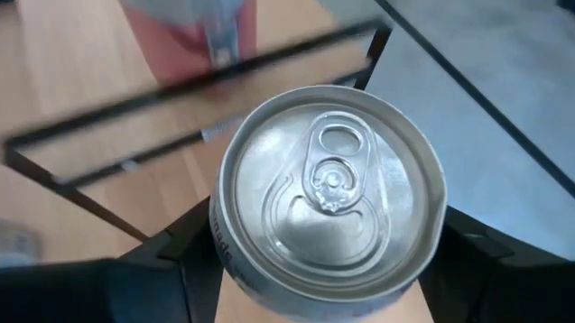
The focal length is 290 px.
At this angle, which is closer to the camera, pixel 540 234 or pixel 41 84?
pixel 41 84

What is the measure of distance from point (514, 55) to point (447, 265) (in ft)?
6.82

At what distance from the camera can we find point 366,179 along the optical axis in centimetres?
7.2

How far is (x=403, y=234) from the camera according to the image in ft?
0.23

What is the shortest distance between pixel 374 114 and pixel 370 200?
0.03m

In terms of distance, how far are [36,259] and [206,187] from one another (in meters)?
0.16

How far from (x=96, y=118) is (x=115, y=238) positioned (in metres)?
0.19

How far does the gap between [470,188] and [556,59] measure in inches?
42.90

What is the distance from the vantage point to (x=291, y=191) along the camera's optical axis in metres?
0.07

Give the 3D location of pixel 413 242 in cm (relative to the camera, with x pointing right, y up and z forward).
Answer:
(3.1, -2.0, 7.1)

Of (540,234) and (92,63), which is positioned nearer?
(92,63)

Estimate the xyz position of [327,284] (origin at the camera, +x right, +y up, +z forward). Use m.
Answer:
(0.009, -0.029, 0.069)

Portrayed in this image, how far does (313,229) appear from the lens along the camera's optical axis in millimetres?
69

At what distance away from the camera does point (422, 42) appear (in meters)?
1.63

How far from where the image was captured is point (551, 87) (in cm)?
153.8

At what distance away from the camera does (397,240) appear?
0.232ft

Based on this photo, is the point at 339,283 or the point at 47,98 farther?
the point at 47,98

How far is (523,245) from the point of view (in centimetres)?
6.8

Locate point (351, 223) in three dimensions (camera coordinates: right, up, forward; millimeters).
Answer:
(15, -14, 69)

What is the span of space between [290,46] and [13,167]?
0.14 metres

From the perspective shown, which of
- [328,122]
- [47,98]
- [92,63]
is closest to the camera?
[328,122]

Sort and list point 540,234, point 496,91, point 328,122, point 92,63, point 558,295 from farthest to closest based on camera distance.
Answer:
point 496,91, point 540,234, point 92,63, point 328,122, point 558,295

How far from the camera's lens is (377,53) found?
0.651ft
